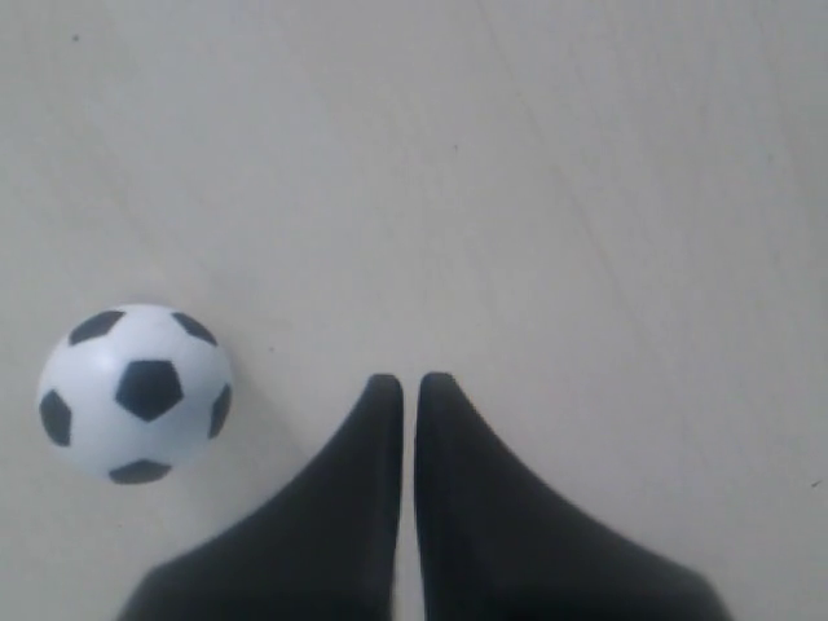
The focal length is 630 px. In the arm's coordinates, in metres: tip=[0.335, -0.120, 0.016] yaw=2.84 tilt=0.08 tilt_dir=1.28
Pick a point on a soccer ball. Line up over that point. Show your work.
Soccer ball: pixel (136, 384)
Where the gripper would land: (418, 364)
Error right in the picture ≈ -0.050 m
Error up in the picture ≈ 0.015 m (measured parallel to the ground, though from here the point appears below the landing spot)
Picture right, in the arm's axes = (cos(yaw), sin(yaw)) = (cos(2.84), sin(2.84)) = (-0.955, 0.297)
Picture up, in the arm's axes = (-sin(yaw), cos(yaw)) = (-0.297, -0.955)
Move = error right * picture right + error up * picture up = -0.050 * (-0.955, 0.297) + 0.015 * (-0.297, -0.955) = (0.043, -0.029) m
Goal = tip + move = (0.335, -0.120) + (0.043, -0.029) = (0.378, -0.149) m
Length of the move = sqrt(0.043^2 + (-0.029)^2) = 0.052 m
Lined up to begin with (within 0.02 m)? 0.052 >= 0.02, so no
